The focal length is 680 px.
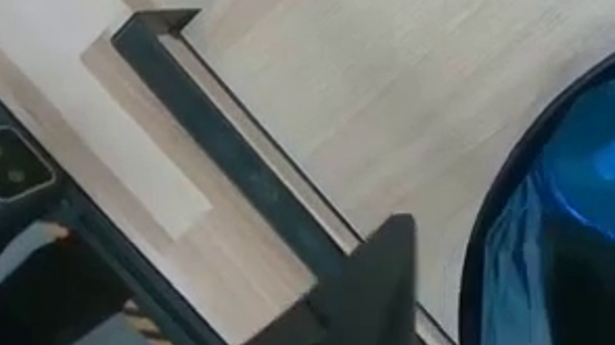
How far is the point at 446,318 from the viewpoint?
0.218 metres

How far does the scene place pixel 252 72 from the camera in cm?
21.5

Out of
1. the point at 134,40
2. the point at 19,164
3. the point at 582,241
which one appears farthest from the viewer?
the point at 19,164

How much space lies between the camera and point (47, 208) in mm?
412

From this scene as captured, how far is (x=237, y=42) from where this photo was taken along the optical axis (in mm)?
214

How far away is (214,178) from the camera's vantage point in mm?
394

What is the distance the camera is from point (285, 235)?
21.4 cm

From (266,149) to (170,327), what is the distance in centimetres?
23.9

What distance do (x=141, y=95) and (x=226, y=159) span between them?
0.206 meters

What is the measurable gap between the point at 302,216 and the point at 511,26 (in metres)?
0.085

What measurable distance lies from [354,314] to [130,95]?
1.129 feet

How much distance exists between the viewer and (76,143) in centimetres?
41.3

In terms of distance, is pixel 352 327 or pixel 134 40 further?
pixel 134 40

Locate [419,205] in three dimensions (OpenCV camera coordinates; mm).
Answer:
(35, 10, 211)

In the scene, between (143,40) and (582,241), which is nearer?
(582,241)

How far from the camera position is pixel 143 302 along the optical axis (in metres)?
0.426

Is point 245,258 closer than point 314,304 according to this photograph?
No

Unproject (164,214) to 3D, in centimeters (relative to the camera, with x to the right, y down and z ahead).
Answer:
(-8.0, 2.3, 40.8)

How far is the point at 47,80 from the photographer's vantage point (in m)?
0.409

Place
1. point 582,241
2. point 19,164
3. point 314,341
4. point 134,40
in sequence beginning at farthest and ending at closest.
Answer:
point 19,164 → point 134,40 → point 582,241 → point 314,341

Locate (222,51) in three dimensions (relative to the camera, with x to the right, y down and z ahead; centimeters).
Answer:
(-2.6, -3.8, 21.6)

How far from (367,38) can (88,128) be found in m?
0.250

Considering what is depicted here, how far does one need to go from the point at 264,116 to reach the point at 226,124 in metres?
0.017
